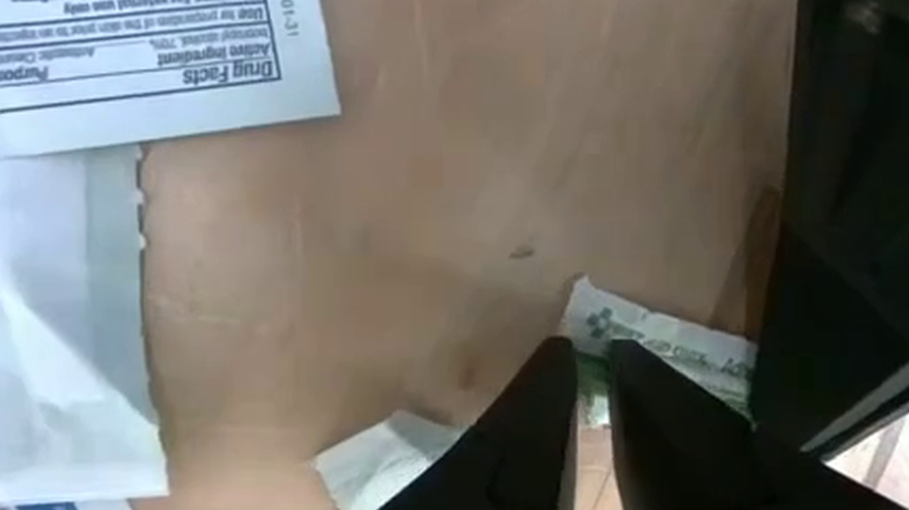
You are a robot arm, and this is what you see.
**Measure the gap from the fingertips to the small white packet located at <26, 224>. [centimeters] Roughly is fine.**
About 8cm

